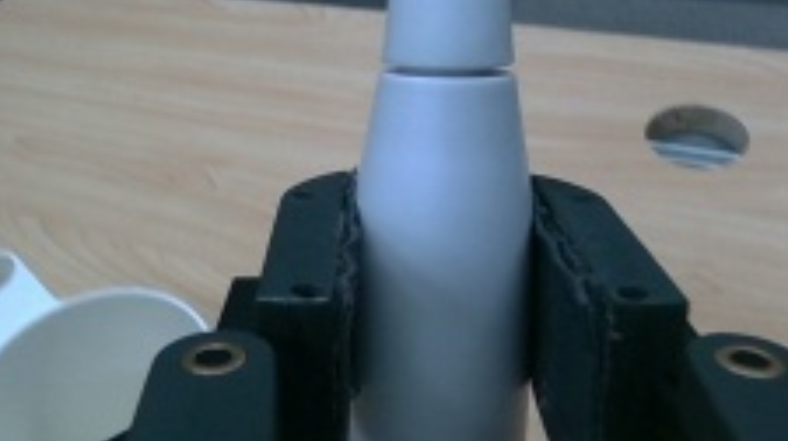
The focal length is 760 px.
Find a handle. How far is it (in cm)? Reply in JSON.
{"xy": [439, 257], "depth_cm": 9.0}
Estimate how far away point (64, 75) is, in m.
0.522
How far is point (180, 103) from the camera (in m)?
0.475
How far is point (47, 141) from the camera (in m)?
0.467
